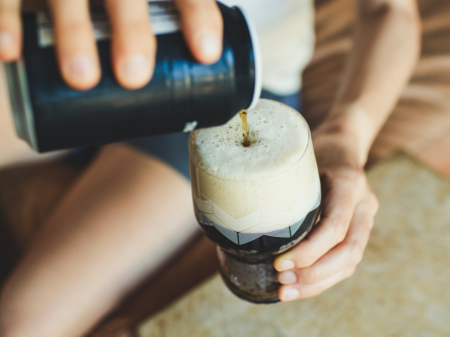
I want to know how far the dark blue beer can is from the camera. Answer in inches. Answer: approx. 10.4 inches
Say the depth of the glass of dark beer. Answer in inches. Answer: approx. 12.3 inches
what's the real distance the glass of dark beer near 255,193 to the dark blue beer can near 122,106
Answer in inches. Answer: approx. 3.6 inches
Depth of the point at 336,198 from the viewer (inches)? Answer: approx. 14.1 inches
What's the depth of the point at 245,180 in this frame (inches)? Answer: approx. 12.1 inches
Looking at this photo, what's the depth of the point at 207,85 (inches)? Answer: approx. 10.6 inches
If I'm looking through this camera, how far away is the point at 130,22 (inches)? Answer: approx. 10.1 inches
